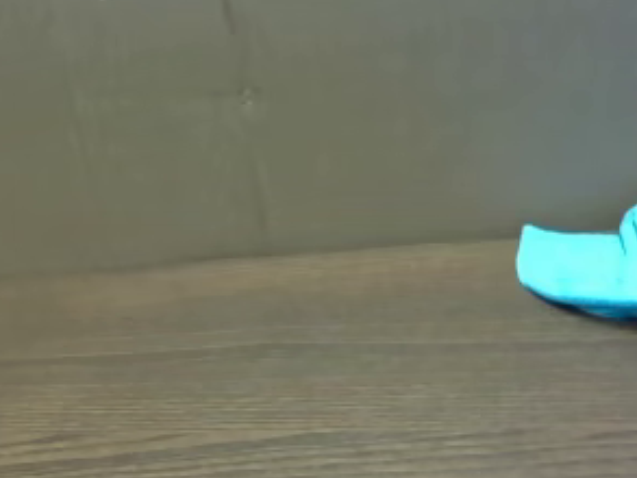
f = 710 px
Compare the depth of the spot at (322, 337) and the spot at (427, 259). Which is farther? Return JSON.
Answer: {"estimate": "spot at (427, 259)"}
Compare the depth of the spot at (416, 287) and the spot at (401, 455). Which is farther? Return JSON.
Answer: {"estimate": "spot at (416, 287)"}
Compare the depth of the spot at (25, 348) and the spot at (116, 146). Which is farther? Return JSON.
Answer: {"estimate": "spot at (116, 146)"}
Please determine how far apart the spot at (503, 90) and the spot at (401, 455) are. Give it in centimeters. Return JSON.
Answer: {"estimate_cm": 32.3}
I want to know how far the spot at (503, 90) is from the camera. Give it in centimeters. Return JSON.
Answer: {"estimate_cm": 58.7}
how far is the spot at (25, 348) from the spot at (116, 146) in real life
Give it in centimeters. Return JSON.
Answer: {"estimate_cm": 19.6}
